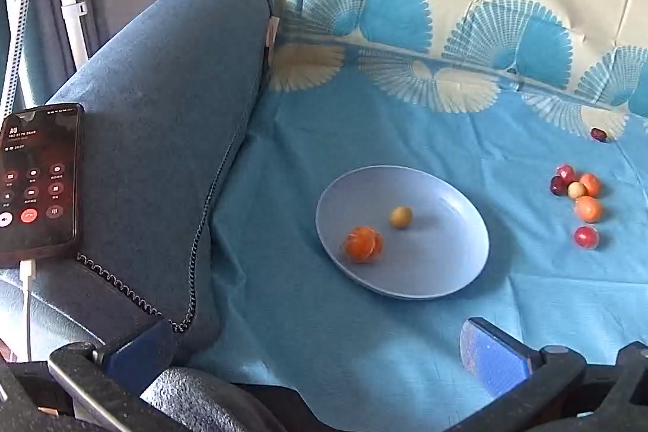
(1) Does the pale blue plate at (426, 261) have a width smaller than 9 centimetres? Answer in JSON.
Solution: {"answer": false}
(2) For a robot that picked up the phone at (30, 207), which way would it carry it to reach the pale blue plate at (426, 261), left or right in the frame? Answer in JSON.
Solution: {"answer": "right"}
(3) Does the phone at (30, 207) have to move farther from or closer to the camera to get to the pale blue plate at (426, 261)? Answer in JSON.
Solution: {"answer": "farther"}
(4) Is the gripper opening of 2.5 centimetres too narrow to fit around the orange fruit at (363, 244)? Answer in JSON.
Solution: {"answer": true}
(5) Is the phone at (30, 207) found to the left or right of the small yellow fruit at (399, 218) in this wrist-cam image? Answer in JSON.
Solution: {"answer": "left"}
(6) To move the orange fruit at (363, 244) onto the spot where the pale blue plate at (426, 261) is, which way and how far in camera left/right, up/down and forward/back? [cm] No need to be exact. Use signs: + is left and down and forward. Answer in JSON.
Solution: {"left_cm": -7, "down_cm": 2, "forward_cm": 2}
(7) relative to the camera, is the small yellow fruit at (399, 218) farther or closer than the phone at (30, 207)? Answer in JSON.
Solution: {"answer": "farther"}
